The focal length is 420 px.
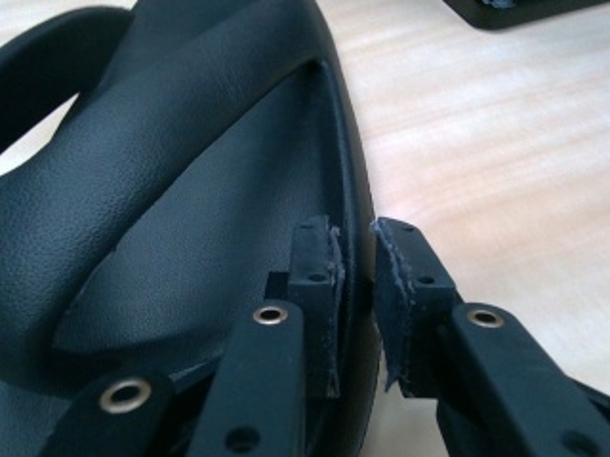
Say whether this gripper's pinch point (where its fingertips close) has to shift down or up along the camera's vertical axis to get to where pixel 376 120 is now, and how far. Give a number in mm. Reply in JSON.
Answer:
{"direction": "up", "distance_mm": 54}

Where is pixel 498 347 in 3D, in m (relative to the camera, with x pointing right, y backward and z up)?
(0.029, -0.061, -0.018)

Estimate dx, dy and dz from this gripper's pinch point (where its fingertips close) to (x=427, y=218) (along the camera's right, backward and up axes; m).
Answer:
(0.032, -0.032, 0.011)

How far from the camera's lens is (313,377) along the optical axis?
8.0 cm

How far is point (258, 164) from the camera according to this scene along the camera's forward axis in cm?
16.3

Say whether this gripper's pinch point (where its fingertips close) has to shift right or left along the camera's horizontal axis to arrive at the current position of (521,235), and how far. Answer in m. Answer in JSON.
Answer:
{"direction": "right", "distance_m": 0.062}

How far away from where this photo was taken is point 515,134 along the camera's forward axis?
16.6 cm

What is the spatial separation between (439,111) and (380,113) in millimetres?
25

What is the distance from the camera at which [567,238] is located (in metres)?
0.136

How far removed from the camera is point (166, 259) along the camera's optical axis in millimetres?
139

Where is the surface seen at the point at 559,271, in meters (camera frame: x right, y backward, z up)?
(0.081, -0.130, -0.014)

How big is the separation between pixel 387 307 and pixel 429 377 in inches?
0.64

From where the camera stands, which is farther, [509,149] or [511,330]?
[509,149]

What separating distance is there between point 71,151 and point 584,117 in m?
0.186

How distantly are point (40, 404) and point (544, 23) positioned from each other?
0.264 meters

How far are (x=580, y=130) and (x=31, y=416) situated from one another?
0.207 meters

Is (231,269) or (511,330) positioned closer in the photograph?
(511,330)

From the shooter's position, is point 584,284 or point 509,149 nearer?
point 584,284

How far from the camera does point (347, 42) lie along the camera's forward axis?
0.215m

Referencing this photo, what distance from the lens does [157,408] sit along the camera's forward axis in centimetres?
5.5

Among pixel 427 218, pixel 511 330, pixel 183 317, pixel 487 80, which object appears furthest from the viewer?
pixel 487 80

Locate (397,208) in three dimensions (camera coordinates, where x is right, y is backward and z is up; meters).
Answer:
(0.034, -0.150, 0.007)

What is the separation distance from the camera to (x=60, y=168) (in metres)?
0.078

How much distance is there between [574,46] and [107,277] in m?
0.230

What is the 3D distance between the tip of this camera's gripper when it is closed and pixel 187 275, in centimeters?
5.4

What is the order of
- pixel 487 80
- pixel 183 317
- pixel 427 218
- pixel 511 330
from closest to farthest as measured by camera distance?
pixel 511 330 → pixel 183 317 → pixel 427 218 → pixel 487 80

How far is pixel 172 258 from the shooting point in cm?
13.9
